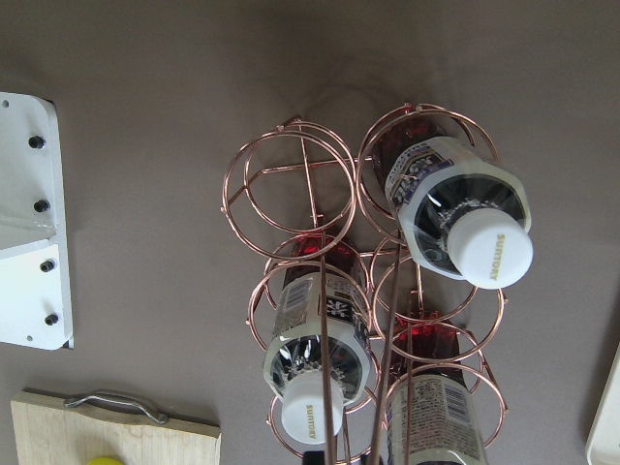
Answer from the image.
* **pixel (35,356) distance from pixel (151,177) (centimeters):** 25.6
* **range to pixel (574,265) (centimeters):** 40.1
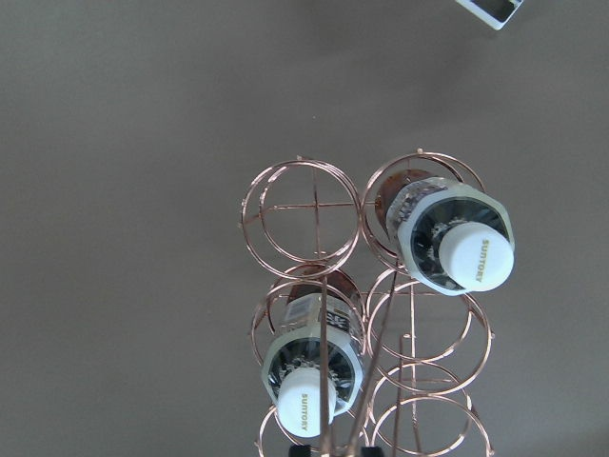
* **pixel (428,381) distance from pixel (225,321) (centimeters):** 24.4
* **range to pixel (556,367) (centimeters):** 48.9
